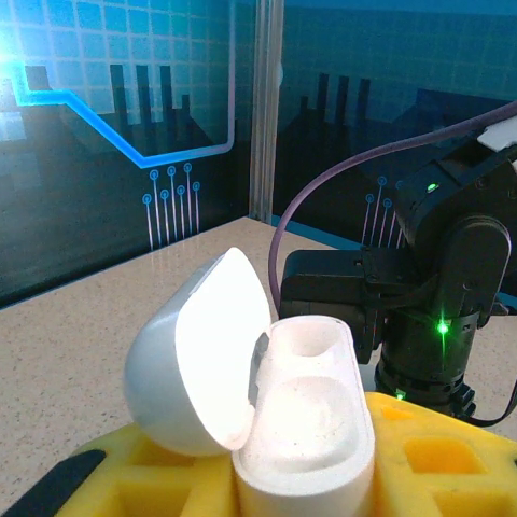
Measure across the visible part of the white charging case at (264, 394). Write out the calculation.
Physical size ≈ 3.8 cm
Endpoints: (160, 309), (371, 482)
Apparent size = √((371 - 160)² + (482 - 309)²) = 273 px
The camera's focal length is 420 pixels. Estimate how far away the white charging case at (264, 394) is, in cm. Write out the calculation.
Depth = focal length · physical size / apparent size = 420 · 3.8 / 273 = 5.8 cm
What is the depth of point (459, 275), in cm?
21.2
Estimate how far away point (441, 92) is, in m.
0.67
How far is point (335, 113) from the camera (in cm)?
78.6
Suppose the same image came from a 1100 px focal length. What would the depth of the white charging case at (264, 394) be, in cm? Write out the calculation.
Depth = focal length · physical size / apparent size = 1100 · 3.8 / 273 = 15.3 cm
